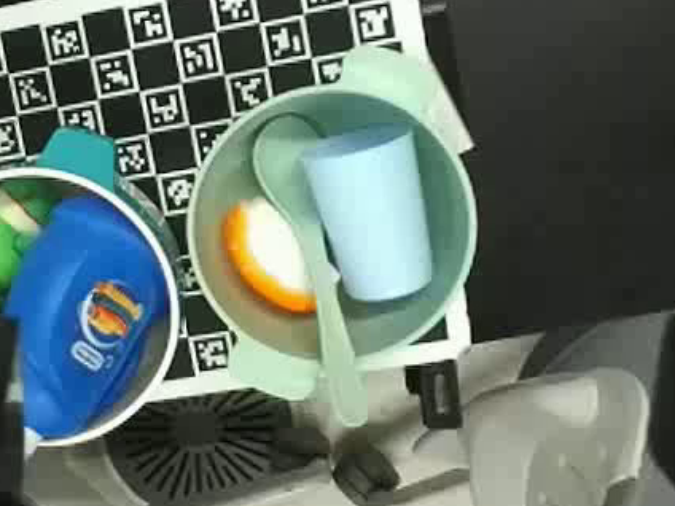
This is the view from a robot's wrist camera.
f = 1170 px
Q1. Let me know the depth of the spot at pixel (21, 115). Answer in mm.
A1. 570 mm

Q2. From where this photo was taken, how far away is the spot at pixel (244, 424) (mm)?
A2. 1431 mm

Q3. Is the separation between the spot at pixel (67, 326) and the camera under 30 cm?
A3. no

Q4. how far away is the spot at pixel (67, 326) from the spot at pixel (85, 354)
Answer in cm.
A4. 1.5 cm

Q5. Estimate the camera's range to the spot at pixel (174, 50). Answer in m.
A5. 0.564 m

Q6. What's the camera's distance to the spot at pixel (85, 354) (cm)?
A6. 51.0 cm

